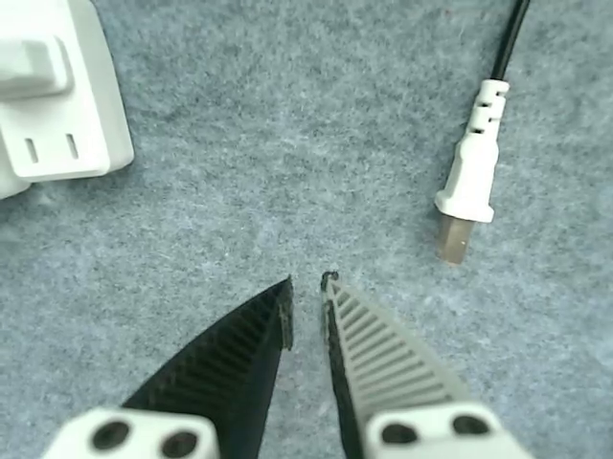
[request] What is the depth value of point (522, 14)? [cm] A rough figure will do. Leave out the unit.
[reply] 11
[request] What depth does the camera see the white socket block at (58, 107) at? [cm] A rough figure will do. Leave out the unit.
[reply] 12
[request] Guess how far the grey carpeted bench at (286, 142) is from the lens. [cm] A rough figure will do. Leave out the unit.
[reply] 14
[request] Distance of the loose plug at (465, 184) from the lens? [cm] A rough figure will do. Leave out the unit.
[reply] 12
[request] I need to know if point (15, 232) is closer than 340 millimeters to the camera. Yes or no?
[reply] yes
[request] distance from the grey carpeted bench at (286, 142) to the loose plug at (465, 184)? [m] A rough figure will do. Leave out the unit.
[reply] 0.05
